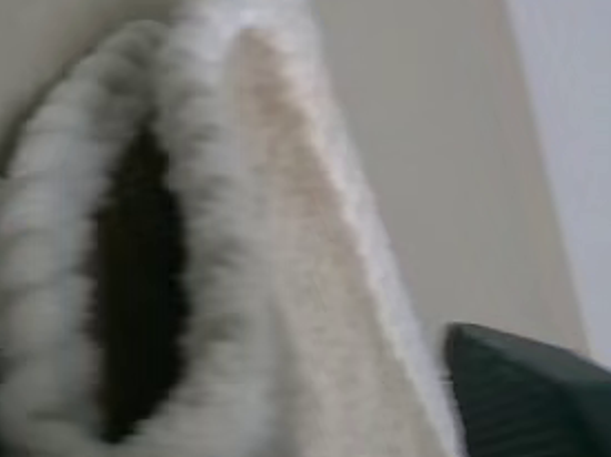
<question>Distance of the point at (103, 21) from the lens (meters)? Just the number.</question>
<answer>0.117</answer>
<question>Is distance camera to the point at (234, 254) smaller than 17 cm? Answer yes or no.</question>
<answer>yes</answer>
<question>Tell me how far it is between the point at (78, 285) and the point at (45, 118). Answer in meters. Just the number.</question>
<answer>0.023</answer>
